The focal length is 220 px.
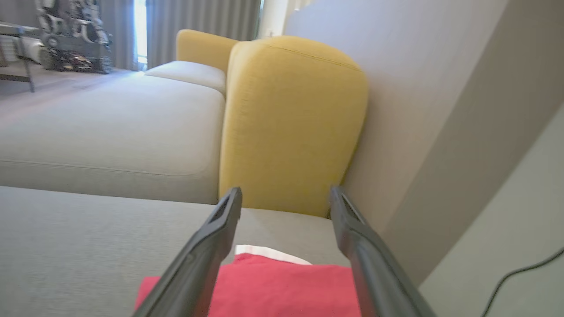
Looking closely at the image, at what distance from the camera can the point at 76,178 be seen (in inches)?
17.89

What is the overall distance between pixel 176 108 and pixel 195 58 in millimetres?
1971

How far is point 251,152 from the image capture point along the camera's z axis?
1.543 ft

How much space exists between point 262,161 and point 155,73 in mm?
1417

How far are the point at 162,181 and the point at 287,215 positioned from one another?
308 mm

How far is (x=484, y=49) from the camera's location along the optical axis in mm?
286

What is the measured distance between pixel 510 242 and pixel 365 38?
0.572 m

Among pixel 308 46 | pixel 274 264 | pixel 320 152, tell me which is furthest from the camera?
pixel 320 152

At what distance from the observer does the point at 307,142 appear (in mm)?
475

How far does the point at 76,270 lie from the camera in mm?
227

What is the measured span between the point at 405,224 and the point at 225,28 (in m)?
3.554

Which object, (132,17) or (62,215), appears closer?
(62,215)

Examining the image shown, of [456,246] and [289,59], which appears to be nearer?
[289,59]

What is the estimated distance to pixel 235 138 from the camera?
0.467 meters

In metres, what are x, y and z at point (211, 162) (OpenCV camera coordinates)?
(-0.201, -0.037, 0.611)

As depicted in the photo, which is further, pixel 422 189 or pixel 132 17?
pixel 132 17

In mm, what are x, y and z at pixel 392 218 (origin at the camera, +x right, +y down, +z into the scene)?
(218, 85, 427)

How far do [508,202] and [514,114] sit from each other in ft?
0.628

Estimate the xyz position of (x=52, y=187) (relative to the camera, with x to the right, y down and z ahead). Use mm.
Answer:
(-491, 26, 442)

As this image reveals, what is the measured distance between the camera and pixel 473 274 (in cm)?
46.9

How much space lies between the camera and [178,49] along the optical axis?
7.795 ft

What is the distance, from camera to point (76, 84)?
1.983 metres

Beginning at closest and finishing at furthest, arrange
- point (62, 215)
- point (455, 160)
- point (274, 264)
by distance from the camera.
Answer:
1. point (274, 264)
2. point (62, 215)
3. point (455, 160)
